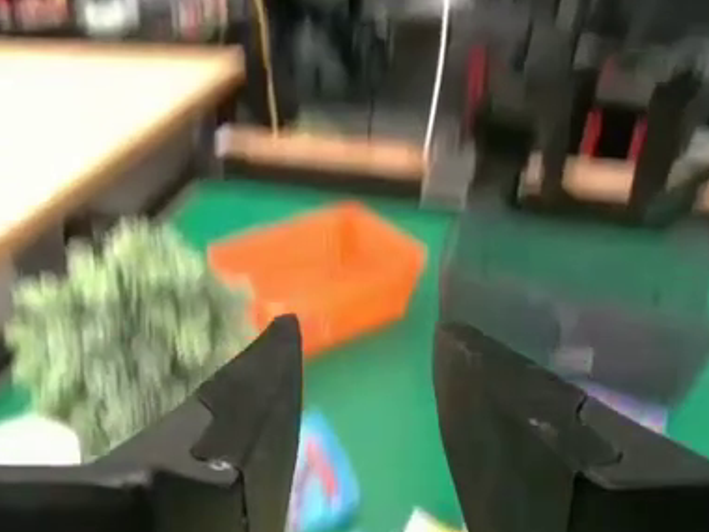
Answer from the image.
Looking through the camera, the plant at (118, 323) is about 316 mm away.
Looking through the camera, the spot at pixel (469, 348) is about 93 mm away.
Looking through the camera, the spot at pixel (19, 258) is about 599 mm away.
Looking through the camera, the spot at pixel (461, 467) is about 94 mm away.
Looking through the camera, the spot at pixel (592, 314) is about 427 mm away.
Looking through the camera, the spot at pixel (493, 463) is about 82 mm away.
